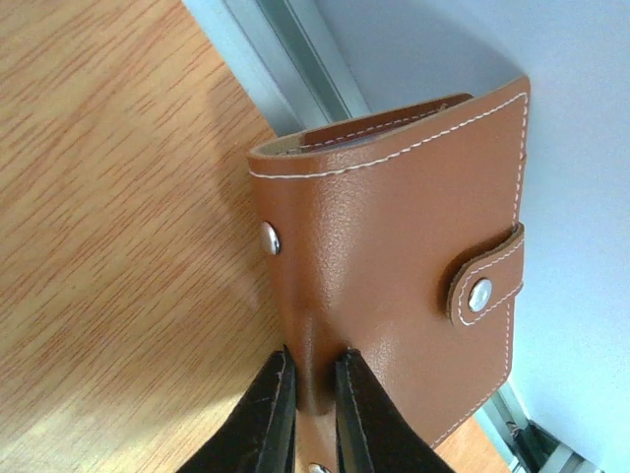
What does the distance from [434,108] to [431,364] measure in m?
0.07

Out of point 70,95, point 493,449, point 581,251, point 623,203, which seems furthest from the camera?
point 493,449

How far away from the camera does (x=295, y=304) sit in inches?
3.15

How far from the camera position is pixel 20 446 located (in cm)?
7.1

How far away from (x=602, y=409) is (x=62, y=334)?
0.26 meters

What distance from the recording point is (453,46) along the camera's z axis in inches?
3.95

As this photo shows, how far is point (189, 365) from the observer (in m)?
0.09

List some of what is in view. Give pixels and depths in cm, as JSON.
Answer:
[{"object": "card holder", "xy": [394, 246], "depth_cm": 8.5}]

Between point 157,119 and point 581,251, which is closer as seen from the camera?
point 157,119

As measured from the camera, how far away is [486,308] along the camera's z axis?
108mm

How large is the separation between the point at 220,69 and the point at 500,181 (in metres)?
0.07

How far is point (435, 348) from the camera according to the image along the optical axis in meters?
0.10

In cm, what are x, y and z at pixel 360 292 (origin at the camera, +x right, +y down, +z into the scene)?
(1.0, 1.3, 8.3)

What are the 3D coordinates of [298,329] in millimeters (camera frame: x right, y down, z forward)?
(-3, 20, 82)

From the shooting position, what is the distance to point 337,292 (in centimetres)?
8.0

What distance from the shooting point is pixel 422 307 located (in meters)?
0.10

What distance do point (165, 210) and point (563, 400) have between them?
271mm

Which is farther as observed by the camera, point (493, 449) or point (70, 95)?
point (493, 449)
